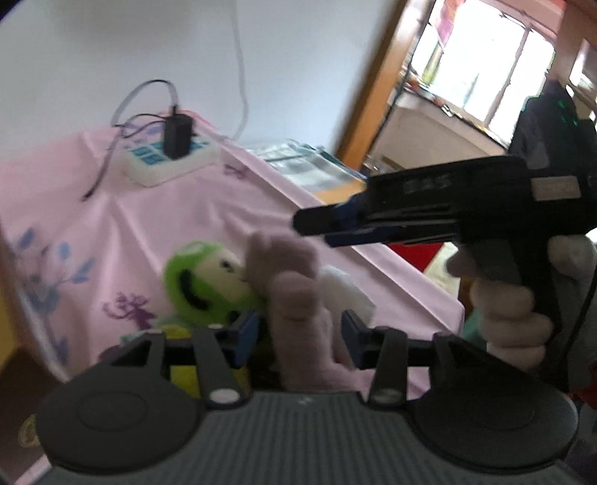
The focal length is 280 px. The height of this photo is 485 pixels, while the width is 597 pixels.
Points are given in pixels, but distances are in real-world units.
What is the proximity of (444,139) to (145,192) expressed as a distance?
2.35 m

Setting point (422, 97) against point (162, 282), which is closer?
point (162, 282)

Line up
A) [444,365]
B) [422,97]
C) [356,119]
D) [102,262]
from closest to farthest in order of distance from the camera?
[444,365], [102,262], [356,119], [422,97]

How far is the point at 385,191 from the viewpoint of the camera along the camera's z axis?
124 mm

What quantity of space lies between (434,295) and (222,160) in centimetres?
44.0

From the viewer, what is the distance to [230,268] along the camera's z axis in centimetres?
21.7

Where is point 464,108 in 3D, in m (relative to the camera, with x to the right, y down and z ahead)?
(1.407, -1.259, 1.980)

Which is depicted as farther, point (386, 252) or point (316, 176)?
point (316, 176)

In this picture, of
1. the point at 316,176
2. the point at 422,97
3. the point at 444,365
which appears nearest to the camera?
the point at 444,365

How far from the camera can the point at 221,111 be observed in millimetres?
747

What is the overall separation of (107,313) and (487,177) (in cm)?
31.1

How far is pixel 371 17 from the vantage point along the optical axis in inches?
35.62

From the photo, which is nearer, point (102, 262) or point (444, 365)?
point (444, 365)

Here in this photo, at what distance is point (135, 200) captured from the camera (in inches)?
13.35

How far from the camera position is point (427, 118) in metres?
2.04

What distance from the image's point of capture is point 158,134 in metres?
0.51

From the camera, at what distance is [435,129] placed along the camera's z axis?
80.49 inches

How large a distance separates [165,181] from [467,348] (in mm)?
440

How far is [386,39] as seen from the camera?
1.06m

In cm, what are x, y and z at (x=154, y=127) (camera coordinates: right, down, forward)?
(-35.4, -27.8, 52.5)

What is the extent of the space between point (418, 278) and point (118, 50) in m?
0.75

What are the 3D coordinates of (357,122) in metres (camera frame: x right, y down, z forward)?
(0.263, -0.669, 1.364)

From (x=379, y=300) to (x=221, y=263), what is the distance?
0.21 m
